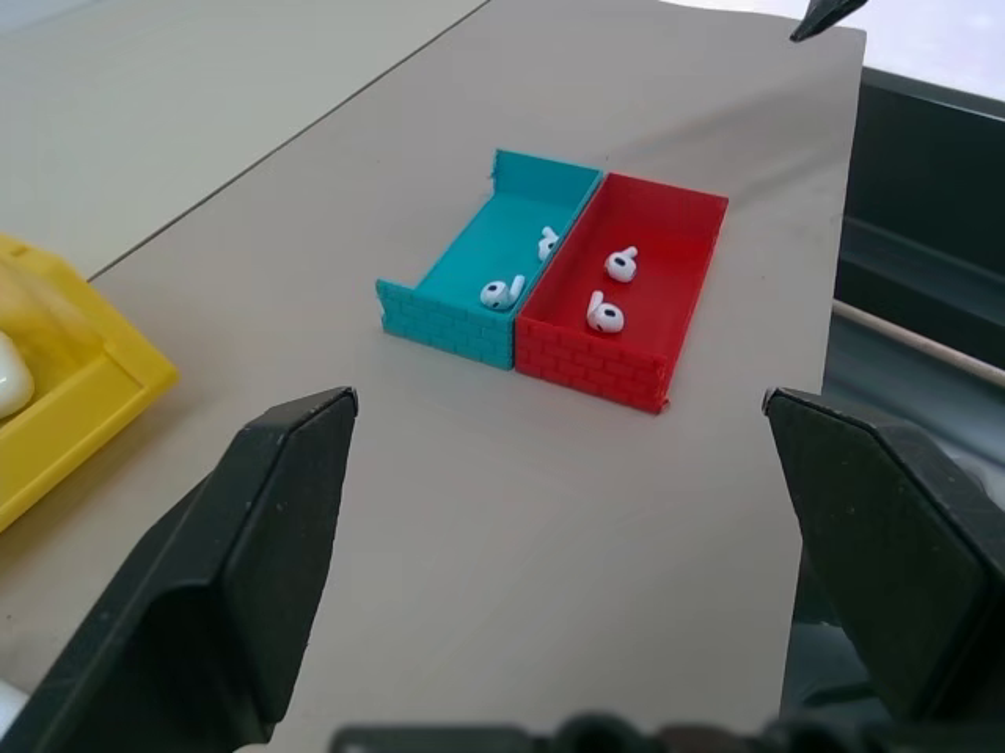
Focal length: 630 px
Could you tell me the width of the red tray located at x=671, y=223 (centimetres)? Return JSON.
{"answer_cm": 8}

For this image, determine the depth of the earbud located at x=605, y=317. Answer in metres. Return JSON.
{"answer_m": 0.30}

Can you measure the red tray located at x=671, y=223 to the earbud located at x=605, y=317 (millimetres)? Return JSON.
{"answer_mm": 105}

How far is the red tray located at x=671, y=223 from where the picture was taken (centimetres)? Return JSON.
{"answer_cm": 37}

